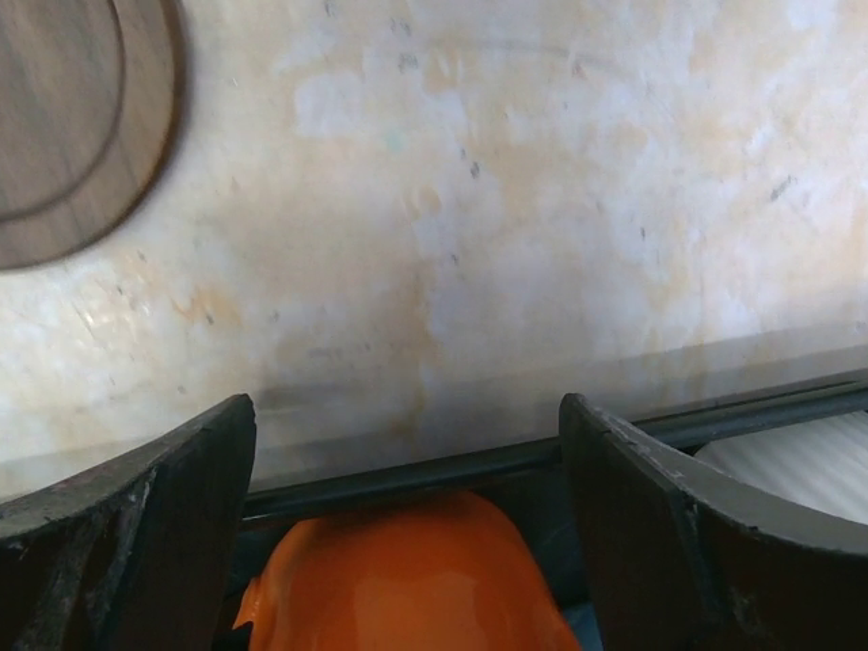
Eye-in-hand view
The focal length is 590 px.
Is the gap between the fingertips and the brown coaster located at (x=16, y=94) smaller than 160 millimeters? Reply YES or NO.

YES

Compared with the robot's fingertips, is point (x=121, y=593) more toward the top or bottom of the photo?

bottom

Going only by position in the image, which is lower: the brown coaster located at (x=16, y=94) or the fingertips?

the fingertips

